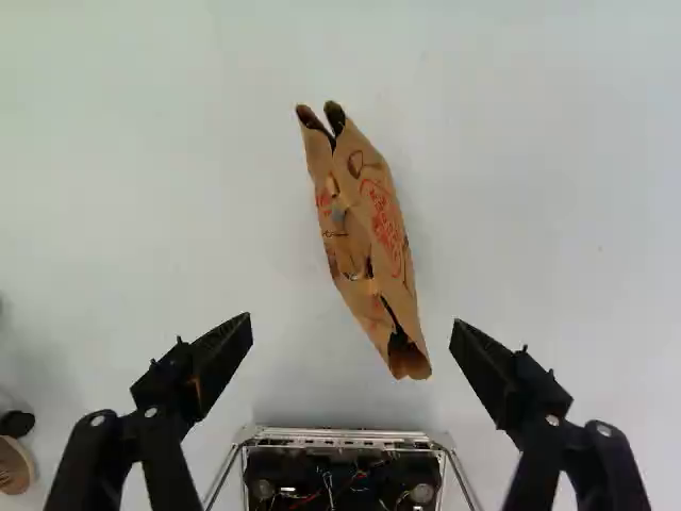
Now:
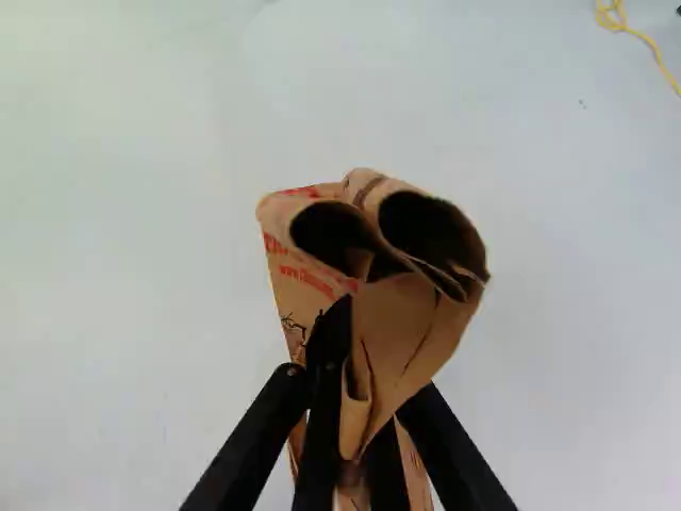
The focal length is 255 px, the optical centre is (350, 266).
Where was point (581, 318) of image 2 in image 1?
[601, 208]
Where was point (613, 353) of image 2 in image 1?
[619, 245]
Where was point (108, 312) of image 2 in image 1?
[92, 178]
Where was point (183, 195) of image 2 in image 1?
[145, 25]
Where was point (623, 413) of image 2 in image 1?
[607, 300]
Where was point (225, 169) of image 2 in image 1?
out of view
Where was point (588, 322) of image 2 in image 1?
[607, 212]
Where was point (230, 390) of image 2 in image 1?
[236, 259]
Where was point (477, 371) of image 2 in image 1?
[478, 253]
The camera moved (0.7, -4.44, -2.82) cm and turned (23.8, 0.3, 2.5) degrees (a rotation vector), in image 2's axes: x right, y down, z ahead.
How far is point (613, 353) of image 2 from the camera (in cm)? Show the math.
Same point in image 1: (619, 245)
Lens distortion: too large to triangulate
Depth by eye ~ 60.9 cm
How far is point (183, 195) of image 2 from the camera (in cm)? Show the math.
Same point in image 1: (145, 25)
Lens distortion: too large to triangulate
Depth by eye ~ 69.7 cm
